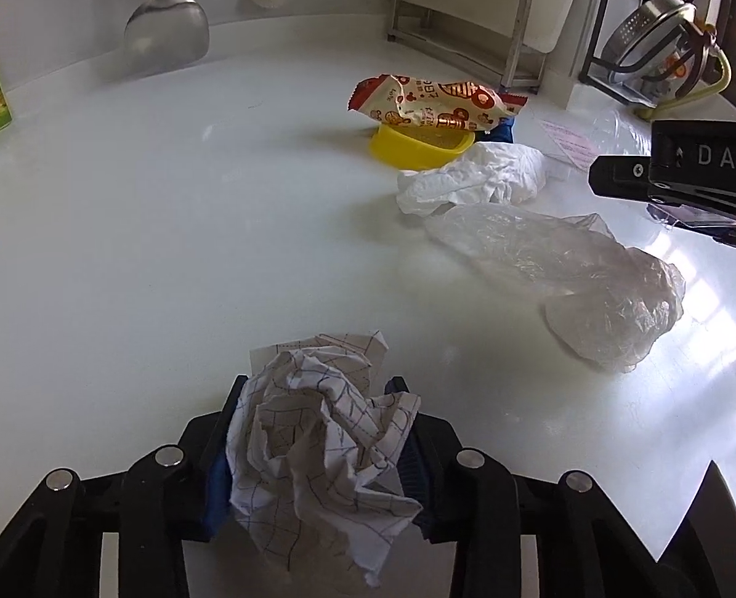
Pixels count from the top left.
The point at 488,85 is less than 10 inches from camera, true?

no

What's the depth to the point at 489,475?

73 millimetres or so.

